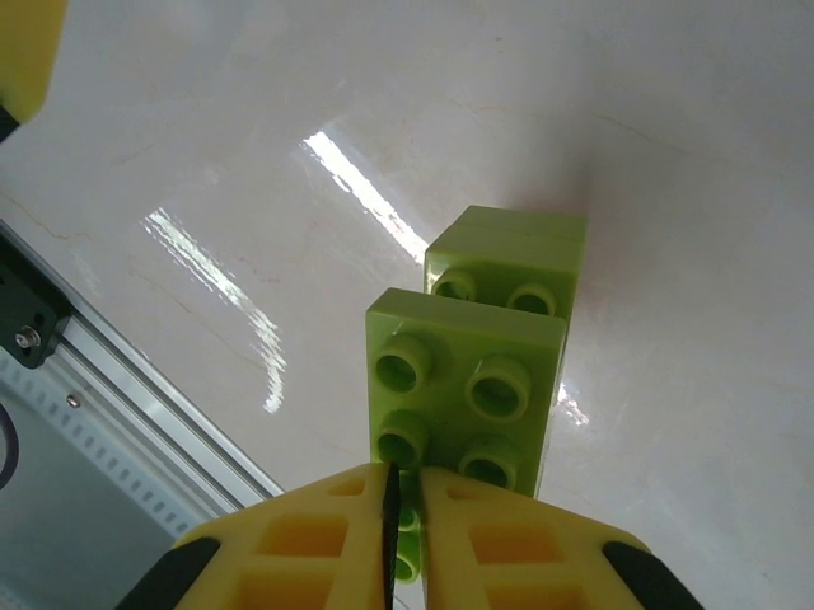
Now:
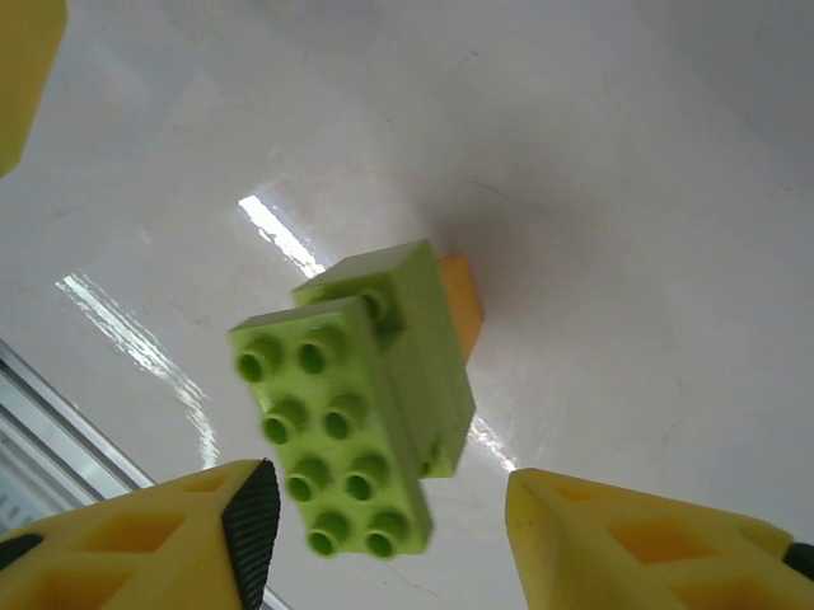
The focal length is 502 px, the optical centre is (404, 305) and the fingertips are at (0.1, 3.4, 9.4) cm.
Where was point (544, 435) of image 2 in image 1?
[662, 423]
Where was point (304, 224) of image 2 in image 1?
[387, 171]
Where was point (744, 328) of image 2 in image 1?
out of view
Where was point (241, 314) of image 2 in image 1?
[315, 274]
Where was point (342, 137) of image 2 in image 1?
[438, 61]
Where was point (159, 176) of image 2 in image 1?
[222, 111]
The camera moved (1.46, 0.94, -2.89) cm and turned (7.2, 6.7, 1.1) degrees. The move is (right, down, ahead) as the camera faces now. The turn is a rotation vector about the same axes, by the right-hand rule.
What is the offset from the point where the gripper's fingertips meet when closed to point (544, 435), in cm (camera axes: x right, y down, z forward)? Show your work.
Match in image 1: (662, 423)
Lens distortion: small
Without the rotation = (662, 423) rotated by (-7.2, -6.7, -1.1) degrees = (602, 479)
Shift in x = 602 - 544 = 58 px
Pixels from centre = 602 - 404 = 198 px
Depth = (focal length * move right - pixels from centre * move ahead) / shift = (502 * 1.46 - 198 * (-2.89)) / 58 = (732.92 - (-572.22)) / 58 = 1305.14 / 58 = 22.5 cm
Right of the camera = (x - centre x) * depth / focal length = (544 - 404) * 22.5 / 502 = 6.3 cm
Down from the camera = (y - centre y) * depth / focal length = (435 - 305) * 22.5 / 502 = 5.8 cm
Offset = (right, down, depth) - fingertips = (6.3, 5.8, 22.5) - (0.1, 3.4, 9.4) = (6.2, 2.4, 13.1) cm
If I closed now, would that point be between the fingertips? no
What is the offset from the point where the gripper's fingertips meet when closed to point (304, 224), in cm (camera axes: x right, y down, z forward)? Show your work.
Match in image 1: (387, 171)
Lens distortion: small
Without the rotation = (387, 171) rotated by (-7.2, -6.7, -1.1) degrees = (327, 237)
Shift in x = 327 - 304 = 23 px
Pixels from centre = 327 - 404 = -77 px
Depth = (focal length * move right - pixels from centre * move ahead) / shift = (502 * 1.46 - (-77) * (-2.89)) / 23 = (732.92 - 222.53) / 23 = 510.39 / 23 = 22.2 cm
Right of the camera = (x - centre x) * depth / focal length = (304 - 404) * 22.2 / 502 = -4.4 cm
Down from the camera = (y - centre y) * depth / focal length = (224 - 305) * 22.2 / 502 = -3.6 cm
Offset = (right, down, depth) - fingertips = (-4.4, -3.6, 22.2) - (0.1, 3.4, 9.4) = (-4.5, -7.0, 12.8) cm
If I closed now, would that point be between the fingertips? no
